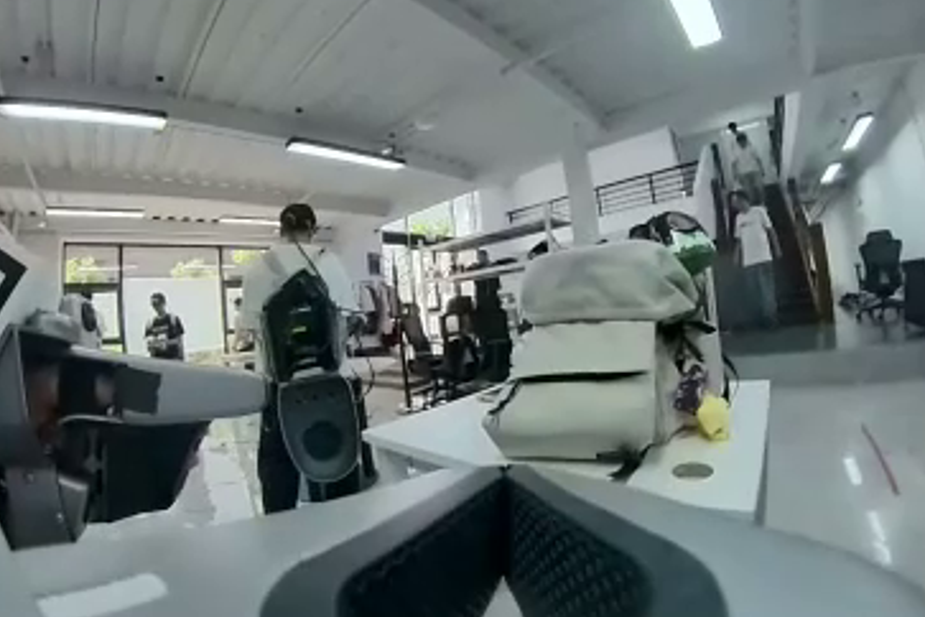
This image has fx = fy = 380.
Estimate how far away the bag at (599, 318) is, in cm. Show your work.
Actual size ≈ 33.5 cm
Endpoints: (579, 457), (611, 242)
Size in the image = √((611 - 579)² + (457 - 242)²) = 217 px
Distance from the camera = focal length · actual size / size in the image = 380 · 33.5 / 217 = 58.7 cm
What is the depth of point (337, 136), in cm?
331.7
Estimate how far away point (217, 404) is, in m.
0.16
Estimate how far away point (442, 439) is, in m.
0.75
